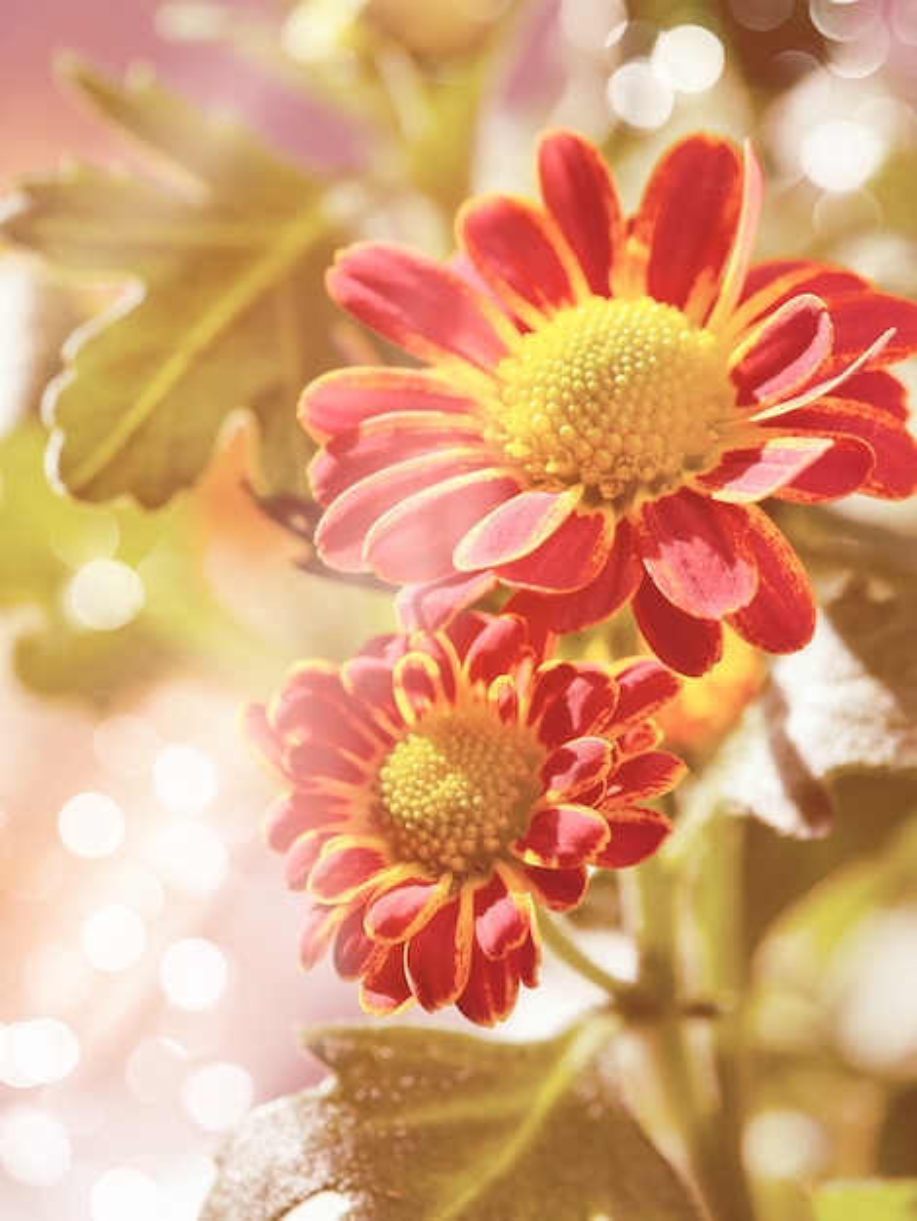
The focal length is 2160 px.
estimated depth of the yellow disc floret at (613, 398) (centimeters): 16
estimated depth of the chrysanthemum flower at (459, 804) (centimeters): 15
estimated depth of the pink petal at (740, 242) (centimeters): 16
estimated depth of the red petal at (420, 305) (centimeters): 17
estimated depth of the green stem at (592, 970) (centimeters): 19
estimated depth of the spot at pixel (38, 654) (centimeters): 24
